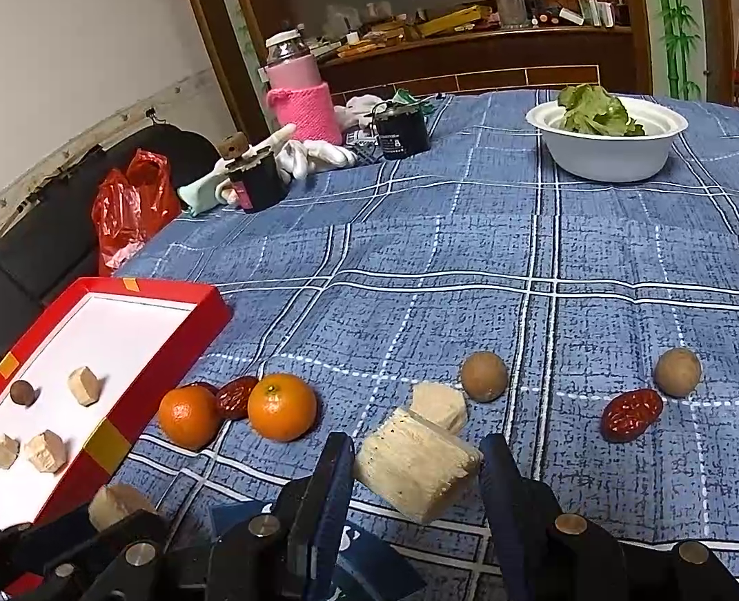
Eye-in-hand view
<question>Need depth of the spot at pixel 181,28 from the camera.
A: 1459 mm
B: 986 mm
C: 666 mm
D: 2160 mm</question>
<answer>A</answer>
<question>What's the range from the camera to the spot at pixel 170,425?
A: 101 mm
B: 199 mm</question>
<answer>B</answer>
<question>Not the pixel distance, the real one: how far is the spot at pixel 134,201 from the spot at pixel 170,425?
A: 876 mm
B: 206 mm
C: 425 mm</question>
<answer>A</answer>
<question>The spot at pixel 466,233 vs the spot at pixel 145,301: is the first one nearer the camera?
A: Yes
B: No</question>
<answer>A</answer>
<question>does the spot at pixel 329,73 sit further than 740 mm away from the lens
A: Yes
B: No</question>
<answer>A</answer>
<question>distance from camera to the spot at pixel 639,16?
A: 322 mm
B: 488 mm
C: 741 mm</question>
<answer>C</answer>
